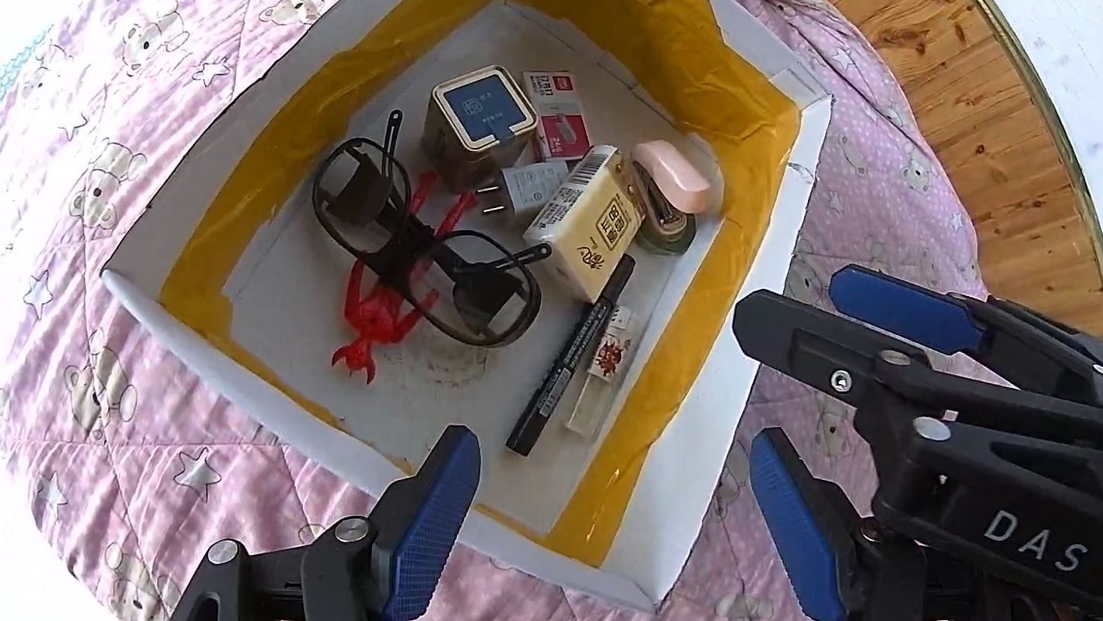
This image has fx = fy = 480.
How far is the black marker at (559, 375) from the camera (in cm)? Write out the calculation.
Physical span ≈ 13.5 cm
Endpoints: (514, 450), (632, 258)
Span in the image = √((632 − 514)² + (450 − 258)²) = 225 px
Depth = focal length × physical span / span in the image = 480 × 13.5 / 225 = 28.8 cm
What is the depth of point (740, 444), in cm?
32.0
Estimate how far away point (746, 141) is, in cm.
33.0
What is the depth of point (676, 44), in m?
0.286
